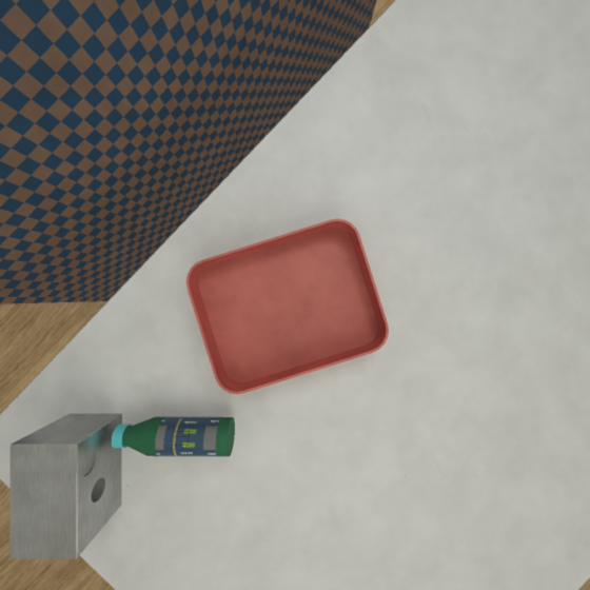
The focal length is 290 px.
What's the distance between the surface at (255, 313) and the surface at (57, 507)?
0.326 meters
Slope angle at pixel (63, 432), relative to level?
90 degrees
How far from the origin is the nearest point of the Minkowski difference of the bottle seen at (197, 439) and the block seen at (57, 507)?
0.010 meters
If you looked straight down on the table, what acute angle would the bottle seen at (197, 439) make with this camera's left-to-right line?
0 degrees
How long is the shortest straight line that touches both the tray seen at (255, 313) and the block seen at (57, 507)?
0.163 meters
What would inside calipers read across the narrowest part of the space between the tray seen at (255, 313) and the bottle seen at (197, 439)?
0.041 meters
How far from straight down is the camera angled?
0 degrees
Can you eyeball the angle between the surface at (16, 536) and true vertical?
90 degrees
